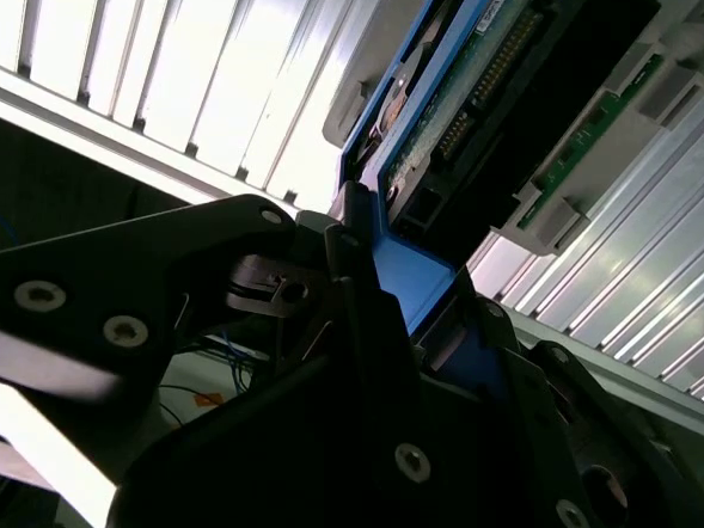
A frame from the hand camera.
**Question:** What's the depth to the spot at pixel (25, 450)? Roughly is fine.
**Answer:** 7 cm.

**Question:** The disk seen at (482, 91) and the spot at pixel (503, 13): distance? Roughly is fine.
**Answer:** They're about 2 cm apart.

**Question:** Report the depth value at the disk seen at (482, 91). Roughly is fine.
**Answer:** Around 11 cm.

**Question:** Tell me the distance from the camera to the spot at pixel (20, 173). Roughly is fine.
**Answer:** Somewhere near 125 cm.

